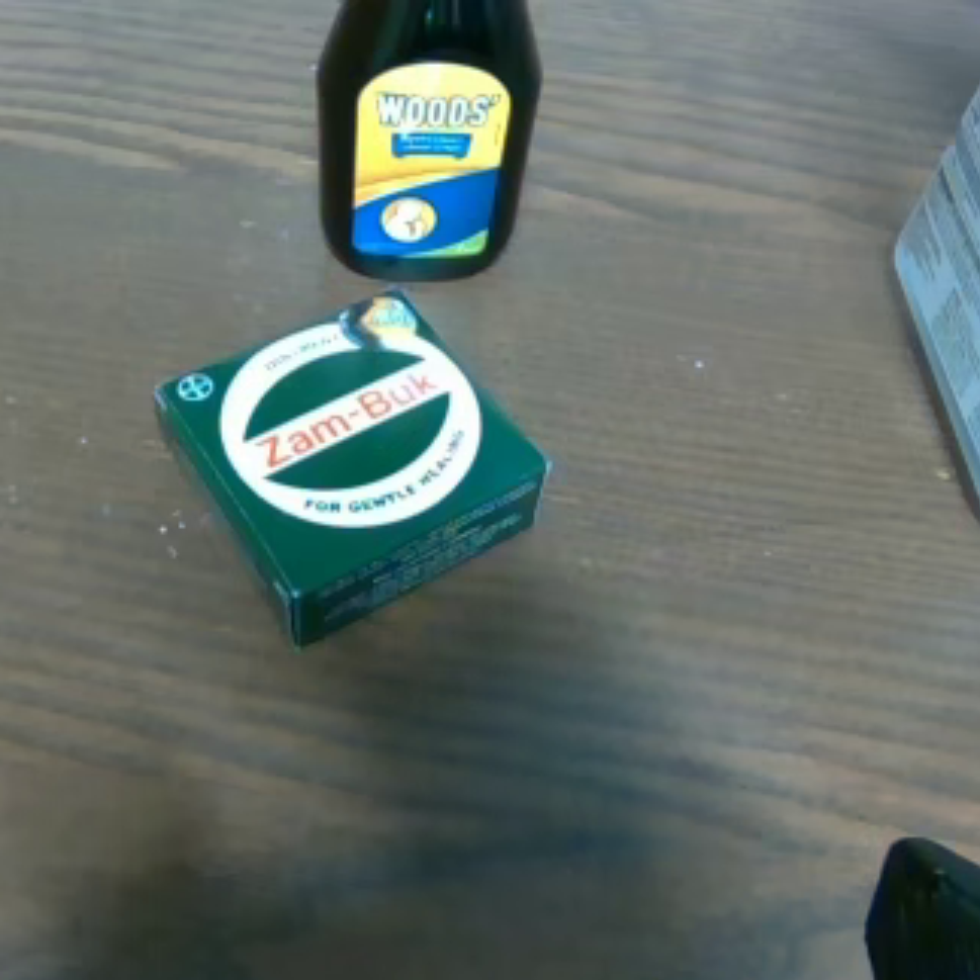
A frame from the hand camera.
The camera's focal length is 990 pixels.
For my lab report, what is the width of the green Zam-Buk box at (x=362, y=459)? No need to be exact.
6 cm
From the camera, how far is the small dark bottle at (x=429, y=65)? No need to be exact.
22 cm
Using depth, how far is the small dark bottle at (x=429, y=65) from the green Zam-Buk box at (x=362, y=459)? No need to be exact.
9 cm
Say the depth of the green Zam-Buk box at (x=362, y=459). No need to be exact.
21 cm
